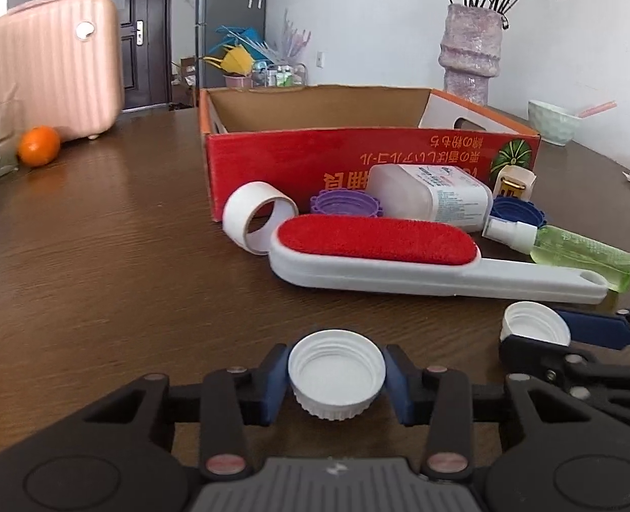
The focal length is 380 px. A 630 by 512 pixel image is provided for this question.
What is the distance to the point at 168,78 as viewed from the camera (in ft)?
13.23

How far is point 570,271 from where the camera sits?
0.706ft

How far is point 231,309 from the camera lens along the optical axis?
20.7cm

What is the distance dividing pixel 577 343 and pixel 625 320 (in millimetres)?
40

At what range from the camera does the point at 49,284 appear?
0.22m

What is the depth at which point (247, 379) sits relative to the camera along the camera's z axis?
0.11 metres

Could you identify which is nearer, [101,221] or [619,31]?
[101,221]

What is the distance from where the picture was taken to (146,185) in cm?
34.7

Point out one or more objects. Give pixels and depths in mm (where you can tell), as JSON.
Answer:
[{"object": "white bottle cap", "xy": [336, 375], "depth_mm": 136}, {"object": "white bowl", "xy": [554, 119], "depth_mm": 562}, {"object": "white handle", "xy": [518, 279], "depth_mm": 206}, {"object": "purple lid", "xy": [346, 203], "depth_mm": 274}, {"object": "green spray bottle", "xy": [573, 253], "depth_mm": 224}, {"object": "white tape roll", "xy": [255, 216]}]

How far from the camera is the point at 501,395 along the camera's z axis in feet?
0.30

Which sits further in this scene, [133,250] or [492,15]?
[492,15]

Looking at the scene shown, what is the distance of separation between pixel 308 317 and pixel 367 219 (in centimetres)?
7.3

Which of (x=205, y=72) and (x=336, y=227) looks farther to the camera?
(x=205, y=72)

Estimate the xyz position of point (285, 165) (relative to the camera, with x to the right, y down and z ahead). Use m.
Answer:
(-0.022, -0.065, 0.267)

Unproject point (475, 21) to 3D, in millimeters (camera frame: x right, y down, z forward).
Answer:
(309, -469, 597)

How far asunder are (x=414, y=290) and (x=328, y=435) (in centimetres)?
10.0

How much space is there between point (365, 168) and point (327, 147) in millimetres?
37

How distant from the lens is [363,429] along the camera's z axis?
14.8 centimetres
